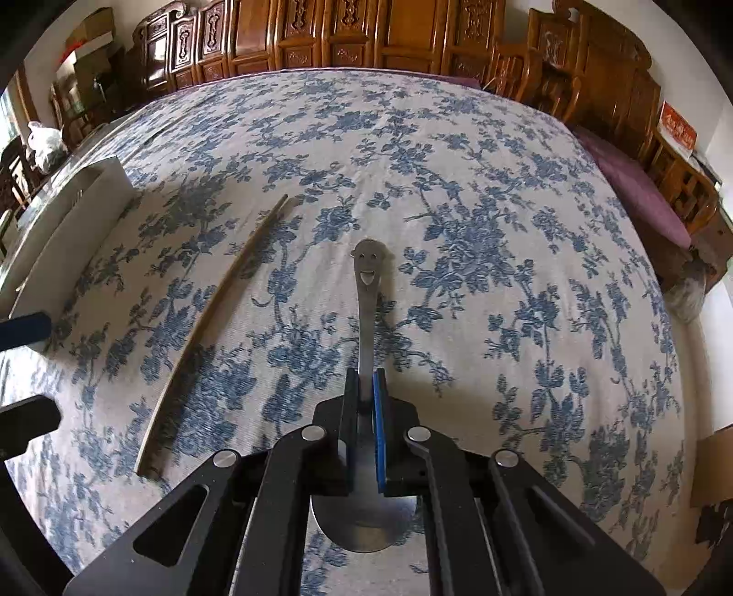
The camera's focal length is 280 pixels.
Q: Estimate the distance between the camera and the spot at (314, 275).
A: I'd say 0.159 m.
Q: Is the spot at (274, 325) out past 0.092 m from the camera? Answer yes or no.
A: yes
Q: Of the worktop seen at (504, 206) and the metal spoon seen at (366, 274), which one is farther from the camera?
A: It would be the worktop.
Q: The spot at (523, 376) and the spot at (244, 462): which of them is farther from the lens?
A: The spot at (523, 376) is further away.
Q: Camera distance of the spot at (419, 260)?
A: 0.167 m from the camera.
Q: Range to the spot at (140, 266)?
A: Its depth is about 0.164 m.
